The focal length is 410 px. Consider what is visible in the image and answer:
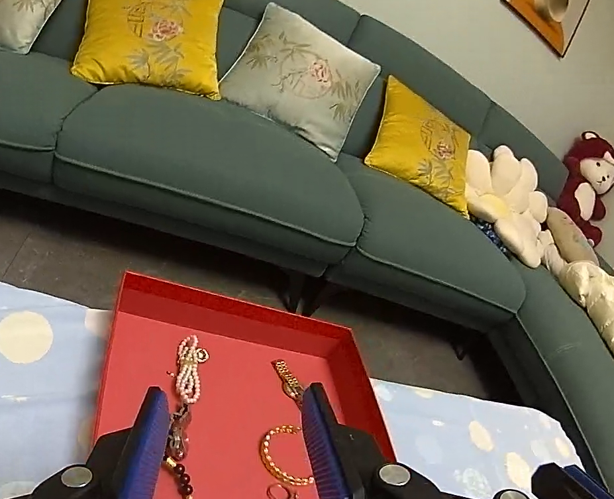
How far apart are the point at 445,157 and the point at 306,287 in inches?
26.59

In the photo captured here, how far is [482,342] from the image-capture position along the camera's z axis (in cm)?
148.4

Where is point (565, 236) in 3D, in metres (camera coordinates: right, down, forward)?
(1.217, -0.097, 1.648)

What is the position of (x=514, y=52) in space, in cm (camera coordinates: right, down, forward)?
(101.0, -94.3, 160.7)

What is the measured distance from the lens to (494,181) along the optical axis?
5.036 ft

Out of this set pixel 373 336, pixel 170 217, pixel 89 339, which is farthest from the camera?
pixel 373 336

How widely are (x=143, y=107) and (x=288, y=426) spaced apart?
30.88 inches

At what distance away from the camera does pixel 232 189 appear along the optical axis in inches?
32.78

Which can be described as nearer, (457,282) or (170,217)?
(170,217)

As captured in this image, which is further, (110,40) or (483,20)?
(483,20)

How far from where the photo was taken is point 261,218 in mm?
868

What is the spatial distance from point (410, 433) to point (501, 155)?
59.05 inches

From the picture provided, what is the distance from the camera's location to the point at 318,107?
1.17 metres

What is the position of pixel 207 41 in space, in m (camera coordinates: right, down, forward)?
(-0.265, -0.621, 1.078)

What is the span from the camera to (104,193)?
75.8 cm

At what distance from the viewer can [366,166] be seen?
1.27m

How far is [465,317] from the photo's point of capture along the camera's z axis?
1199 millimetres

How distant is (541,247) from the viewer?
1.63 m

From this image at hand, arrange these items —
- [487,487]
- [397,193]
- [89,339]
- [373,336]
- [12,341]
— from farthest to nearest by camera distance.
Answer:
[373,336]
[397,193]
[487,487]
[89,339]
[12,341]

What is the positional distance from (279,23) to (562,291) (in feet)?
4.47

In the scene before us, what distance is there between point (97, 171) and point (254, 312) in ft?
1.78

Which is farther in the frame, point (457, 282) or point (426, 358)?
point (426, 358)

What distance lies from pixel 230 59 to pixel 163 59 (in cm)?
24.7
